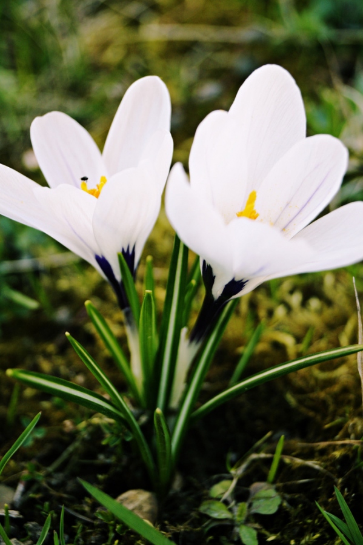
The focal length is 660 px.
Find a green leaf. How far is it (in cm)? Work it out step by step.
Location: (171, 322)
Opposite edges: (162, 410), (177, 236)
Span in pixels = √((177 − 162)² + (410 − 236)²) = 175 px
Actual span ≈ 5.5 cm
Distance from the camera = focal length × actual span / span in pixels = 660 × 5.5 / 175 = 20.7 cm
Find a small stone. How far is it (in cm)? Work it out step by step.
Location: (140, 503)
Opposite edges: (122, 493), (157, 513)
Span in pixels = √((157 − 122)² + (513 − 493)²) = 40 px
Actual span ≈ 1.3 cm
Distance from the camera = focal length × actual span / span in pixels = 660 × 1.3 / 40 = 21.4 cm
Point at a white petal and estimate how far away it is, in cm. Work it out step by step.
Location: (269, 118)
Opposite edges: (257, 188), (274, 65)
Span in pixels = √((274 − 257)² + (188 − 65)²) = 124 px
Actual span ≈ 3.7 cm
Distance from the camera = focal length × actual span / span in pixels = 660 × 3.7 / 124 = 19.7 cm
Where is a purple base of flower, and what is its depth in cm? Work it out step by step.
Location: (213, 303)
Opposite edges: (196, 341), (232, 278)
Span in pixels = √((232 − 196)² + (341 − 278)²) = 73 px
Actual span ≈ 2.2 cm
Distance from the camera = focal length × actual span / span in pixels = 660 × 2.2 / 73 = 19.9 cm
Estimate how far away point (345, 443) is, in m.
0.226
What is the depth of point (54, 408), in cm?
26.2
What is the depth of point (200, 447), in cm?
24.5
